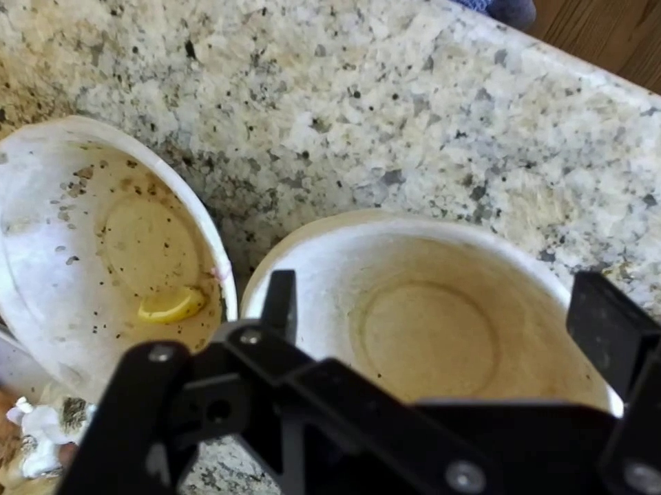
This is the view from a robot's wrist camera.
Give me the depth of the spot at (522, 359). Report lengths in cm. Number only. 29.2
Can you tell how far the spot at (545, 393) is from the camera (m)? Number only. 0.278
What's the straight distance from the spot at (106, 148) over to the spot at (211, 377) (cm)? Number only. 26.2
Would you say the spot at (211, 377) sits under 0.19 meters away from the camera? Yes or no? Yes.
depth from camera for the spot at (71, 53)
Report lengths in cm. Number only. 34.5
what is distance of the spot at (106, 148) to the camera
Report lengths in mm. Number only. 327
